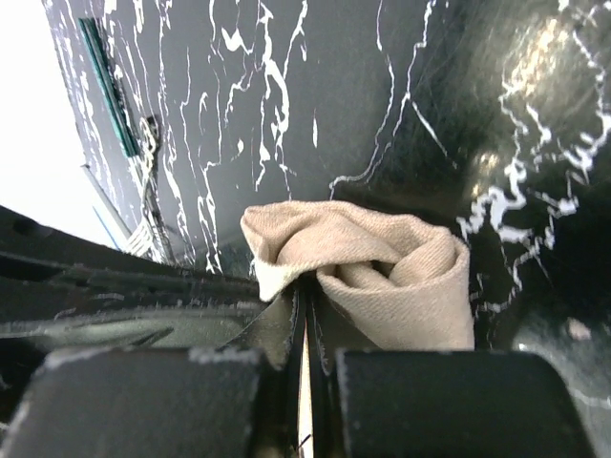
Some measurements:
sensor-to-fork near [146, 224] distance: 0.389 m.
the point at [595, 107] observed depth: 0.074 m.
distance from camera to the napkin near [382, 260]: 0.111 m.
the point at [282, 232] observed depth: 0.133 m.
